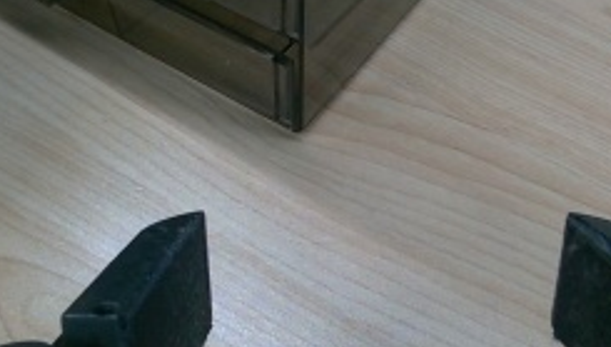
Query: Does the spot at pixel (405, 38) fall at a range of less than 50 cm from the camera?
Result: Yep.
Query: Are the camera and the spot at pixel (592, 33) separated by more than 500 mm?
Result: Nope.
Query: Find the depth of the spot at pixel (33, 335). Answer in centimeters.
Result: 15.0 cm.
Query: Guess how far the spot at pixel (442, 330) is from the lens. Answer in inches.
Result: 5.9 in.
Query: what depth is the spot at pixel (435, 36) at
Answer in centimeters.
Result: 21.9 cm.
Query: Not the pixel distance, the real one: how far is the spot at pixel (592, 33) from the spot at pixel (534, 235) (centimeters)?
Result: 10.6 cm.
